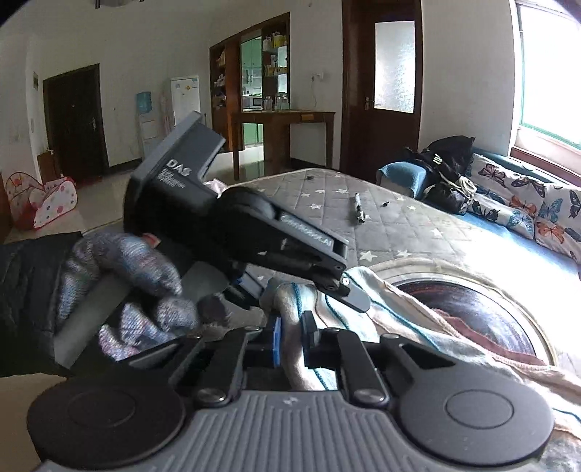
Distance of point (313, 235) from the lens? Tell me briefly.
Point (313, 235) appears at a camera distance of 17.4 cm.
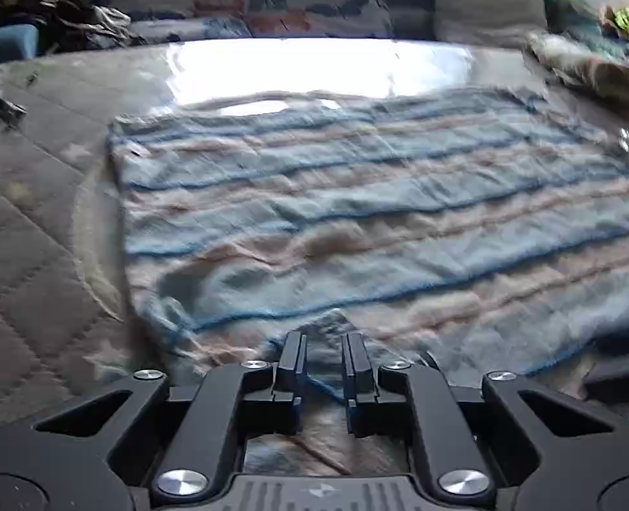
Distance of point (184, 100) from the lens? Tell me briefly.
Point (184, 100) appears at a camera distance of 40.2 cm.
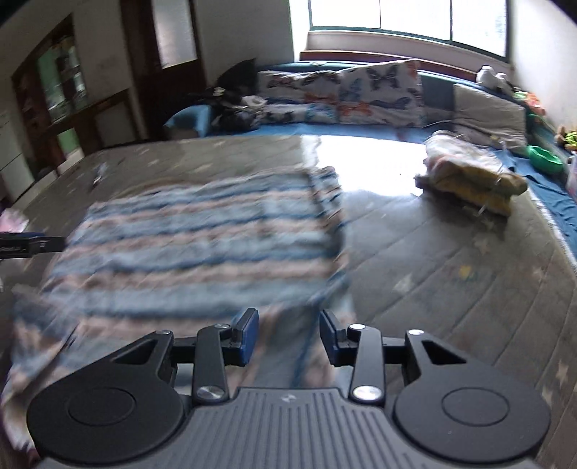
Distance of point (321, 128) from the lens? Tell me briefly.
Point (321, 128) appears at a camera distance of 143.2 cm.
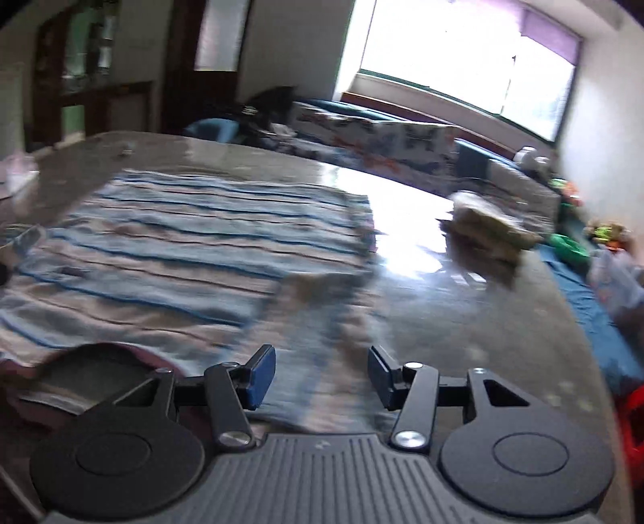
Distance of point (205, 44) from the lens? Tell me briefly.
Point (205, 44) appears at a camera distance of 198.6 cm.
